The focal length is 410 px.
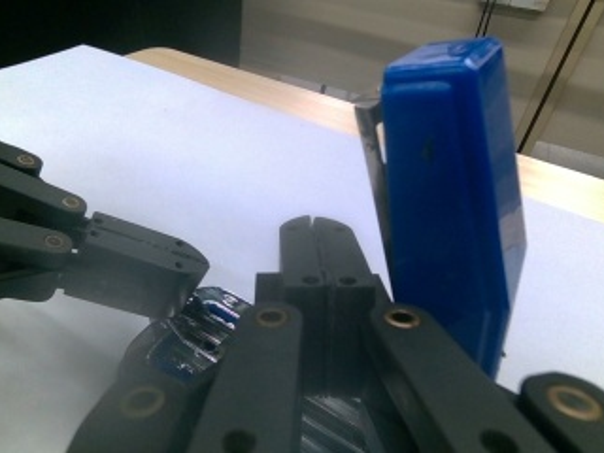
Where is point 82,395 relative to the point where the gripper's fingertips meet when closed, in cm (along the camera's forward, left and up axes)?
(3.3, 8.3, -5.6)

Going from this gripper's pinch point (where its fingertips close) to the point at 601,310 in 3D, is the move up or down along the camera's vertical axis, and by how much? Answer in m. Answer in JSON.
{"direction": "down", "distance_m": 0.033}

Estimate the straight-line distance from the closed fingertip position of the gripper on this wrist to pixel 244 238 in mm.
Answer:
109

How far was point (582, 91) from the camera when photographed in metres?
1.158

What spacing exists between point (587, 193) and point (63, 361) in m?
0.353

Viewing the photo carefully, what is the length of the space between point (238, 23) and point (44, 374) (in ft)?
3.828

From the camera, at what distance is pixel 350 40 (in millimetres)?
1326

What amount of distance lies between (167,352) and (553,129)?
4.555 ft

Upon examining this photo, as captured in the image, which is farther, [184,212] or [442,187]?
[184,212]

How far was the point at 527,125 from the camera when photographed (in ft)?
4.139

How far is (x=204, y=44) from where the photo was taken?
103.4 centimetres

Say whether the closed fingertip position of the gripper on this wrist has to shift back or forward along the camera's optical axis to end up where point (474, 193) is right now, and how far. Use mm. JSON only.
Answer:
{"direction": "back", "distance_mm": 43}

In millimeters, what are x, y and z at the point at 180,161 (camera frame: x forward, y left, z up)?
(268, 81, 43)

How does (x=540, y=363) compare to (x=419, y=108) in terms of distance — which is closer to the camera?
(x=419, y=108)

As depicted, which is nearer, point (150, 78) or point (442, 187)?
point (442, 187)

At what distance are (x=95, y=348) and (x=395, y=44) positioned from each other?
132.2 cm

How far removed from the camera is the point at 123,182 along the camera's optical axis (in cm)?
24.6

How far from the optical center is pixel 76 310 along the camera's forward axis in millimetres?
172

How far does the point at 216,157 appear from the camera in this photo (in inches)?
10.82

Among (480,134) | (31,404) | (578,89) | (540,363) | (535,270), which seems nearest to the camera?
(480,134)

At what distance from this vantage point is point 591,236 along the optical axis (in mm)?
240

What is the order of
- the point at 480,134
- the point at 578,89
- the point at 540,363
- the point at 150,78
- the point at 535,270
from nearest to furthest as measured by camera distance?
the point at 480,134 < the point at 540,363 < the point at 535,270 < the point at 150,78 < the point at 578,89

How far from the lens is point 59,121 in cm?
29.7

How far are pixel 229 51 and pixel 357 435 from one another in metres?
1.183

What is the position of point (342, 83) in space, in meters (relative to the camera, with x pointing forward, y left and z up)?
(1.423, -0.138, 0.491)

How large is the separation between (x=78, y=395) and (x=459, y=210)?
14.7 cm

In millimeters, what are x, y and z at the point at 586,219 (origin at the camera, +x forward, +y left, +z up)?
(253, -168, 4)
